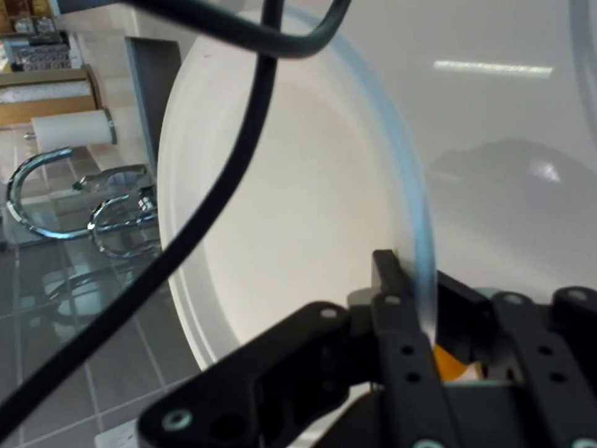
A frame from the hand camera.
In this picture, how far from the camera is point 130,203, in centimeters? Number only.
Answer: 127.6
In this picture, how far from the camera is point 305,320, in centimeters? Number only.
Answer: 11.7
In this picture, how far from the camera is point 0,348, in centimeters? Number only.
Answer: 91.8
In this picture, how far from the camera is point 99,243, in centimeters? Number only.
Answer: 114.4
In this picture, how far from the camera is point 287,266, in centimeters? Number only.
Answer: 24.0
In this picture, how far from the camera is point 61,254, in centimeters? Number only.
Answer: 125.2
